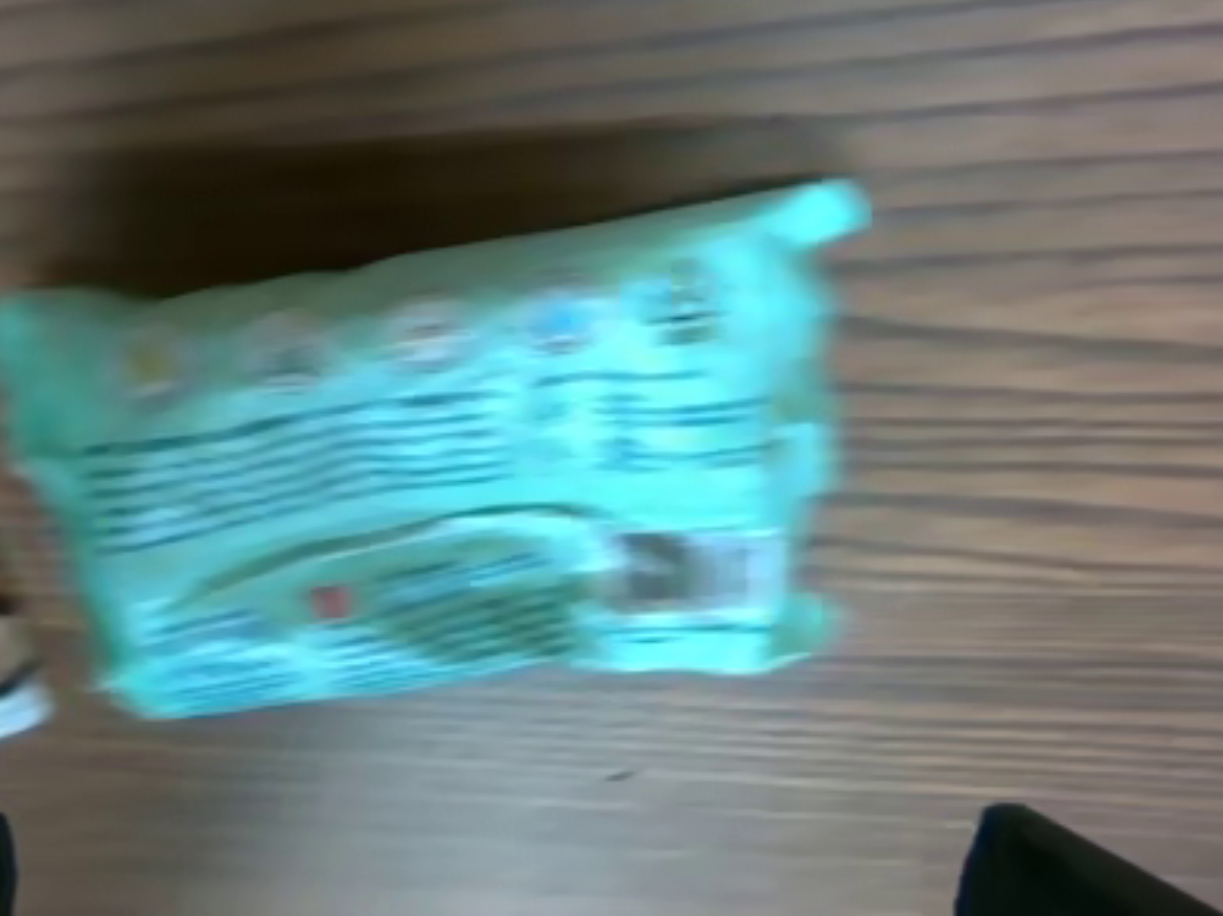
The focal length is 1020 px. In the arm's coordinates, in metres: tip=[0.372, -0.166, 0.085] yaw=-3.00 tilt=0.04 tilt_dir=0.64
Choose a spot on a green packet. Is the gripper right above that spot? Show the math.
Green packet: pixel (440, 468)
Going straight down, the gripper lands at: (486, 504)
Error right in the picture ≈ -0.007 m
Error up in the picture ≈ 0.006 m
Picture right, in the arm's axes = (cos(yaw), sin(yaw)) = (cos(-3.00), sin(-3.00)) = (-0.990, -0.141)
Picture up, in the arm's axes = (-sin(yaw), cos(yaw)) = (0.141, -0.990)
Move = error right × picture right + error up × picture up = -0.007 × (-0.990, -0.141) + 0.006 × (0.141, -0.990) = (0.008, -0.005) m
New position = tip + move = (0.372, -0.166) + (0.008, -0.005) = (0.380, -0.171) m
Distance to move = √(0.008² + (-0.005)²) = 0.009 m
Lined up (within 0.02 m)? 0.009 < 0.02, so yes
